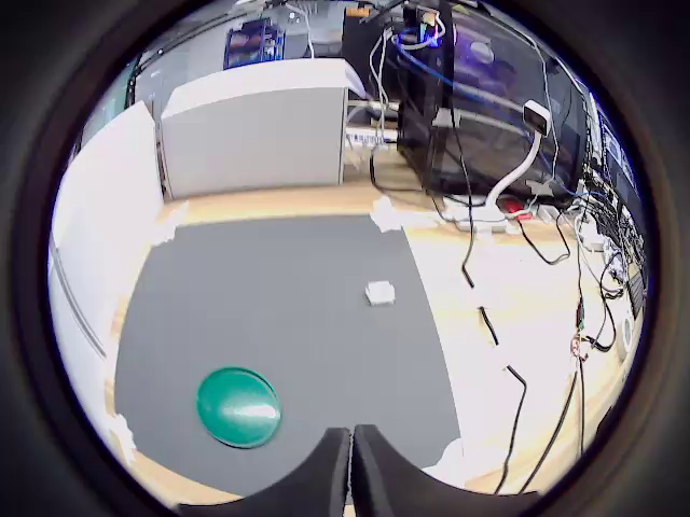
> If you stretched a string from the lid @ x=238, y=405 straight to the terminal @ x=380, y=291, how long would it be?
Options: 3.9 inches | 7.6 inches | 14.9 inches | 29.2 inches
7.6 inches
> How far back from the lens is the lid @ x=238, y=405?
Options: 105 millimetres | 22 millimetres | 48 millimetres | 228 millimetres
228 millimetres
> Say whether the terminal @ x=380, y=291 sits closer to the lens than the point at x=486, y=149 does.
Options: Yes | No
Yes
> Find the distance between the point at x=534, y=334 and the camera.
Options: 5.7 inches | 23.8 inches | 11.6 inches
11.6 inches
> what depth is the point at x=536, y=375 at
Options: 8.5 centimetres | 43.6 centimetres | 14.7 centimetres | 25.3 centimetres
25.3 centimetres
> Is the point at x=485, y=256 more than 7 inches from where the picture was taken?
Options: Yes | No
Yes
